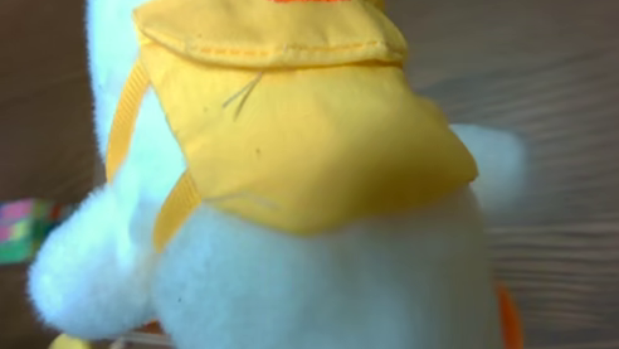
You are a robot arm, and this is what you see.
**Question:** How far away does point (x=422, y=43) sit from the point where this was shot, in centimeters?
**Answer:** 33.6 cm

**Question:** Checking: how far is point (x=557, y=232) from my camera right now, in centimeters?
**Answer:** 28.8 cm

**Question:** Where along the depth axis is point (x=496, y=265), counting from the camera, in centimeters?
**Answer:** 29.9 cm

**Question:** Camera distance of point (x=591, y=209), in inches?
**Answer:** 11.1 in

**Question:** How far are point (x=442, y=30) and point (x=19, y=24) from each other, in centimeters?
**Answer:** 51.4 cm

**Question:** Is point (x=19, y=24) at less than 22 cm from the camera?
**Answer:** no

